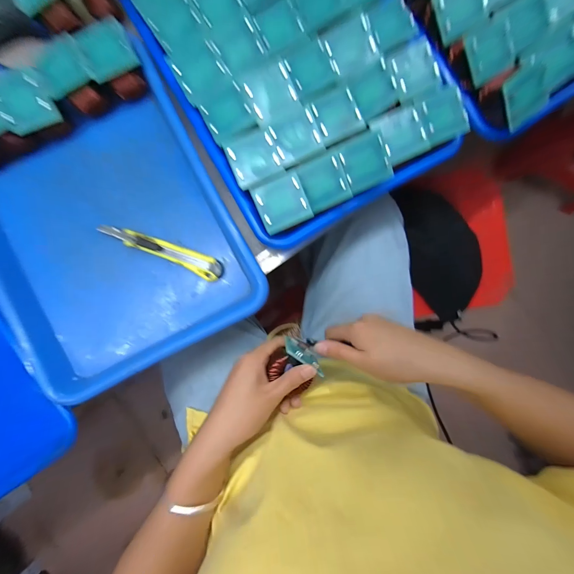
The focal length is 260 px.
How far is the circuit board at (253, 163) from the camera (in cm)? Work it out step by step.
Opposite edges: (242, 136), (262, 182)
Physical span across the view ≈ 4.9 cm
Span in pixels = √((262 − 242)² + (182 − 136)²) = 50 px
Depth = focal length × physical span ÷ span in pixels = 260 × 4.9 ÷ 50 = 25.5 cm
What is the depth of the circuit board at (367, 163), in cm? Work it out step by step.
Opposite edges: (355, 136), (374, 186)
Physical span across the view ≈ 5.2 cm
Span in pixels = √((374 − 355)² + (186 − 136)²) = 53 px
Depth = focal length × physical span ÷ span in pixels = 260 × 5.2 ÷ 53 = 25.5 cm
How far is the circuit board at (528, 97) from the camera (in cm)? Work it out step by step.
Opposite edges: (522, 66), (522, 126)
Physical span across the view ≈ 6.0 cm
Span in pixels = 126 − 66 = 60 px
Depth = focal length × physical span ÷ span in pixels = 260 × 6.0 ÷ 60 = 26.0 cm
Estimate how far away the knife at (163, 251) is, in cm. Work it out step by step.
Opposite edges: (100, 226), (221, 278)
Physical span across the view ≈ 14.5 cm
Span in pixels = √((221 − 100)² + (278 − 226)²) = 132 px
Depth = focal length × physical span ÷ span in pixels = 260 × 14.5 ÷ 132 = 28.6 cm
